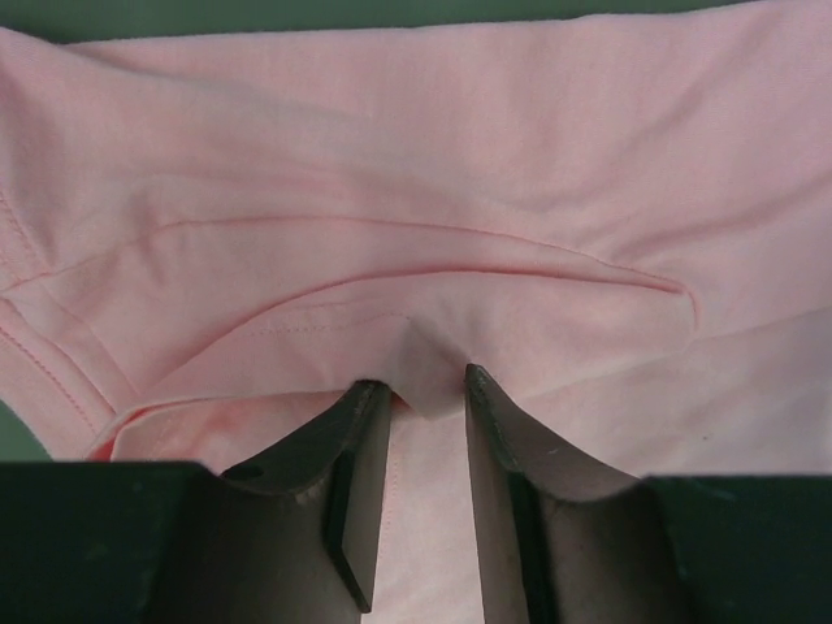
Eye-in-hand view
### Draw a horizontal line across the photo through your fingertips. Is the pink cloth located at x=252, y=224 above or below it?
In the photo, the pink cloth located at x=252, y=224 is above the fingertips.

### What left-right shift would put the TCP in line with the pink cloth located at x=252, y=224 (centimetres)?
Laterally, the pink cloth located at x=252, y=224 lies away from the gripper tips by 4.7 cm left.

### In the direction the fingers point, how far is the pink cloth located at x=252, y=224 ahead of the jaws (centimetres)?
The gripper's remaining advance to be level with the pink cloth located at x=252, y=224 is 2.5 cm.

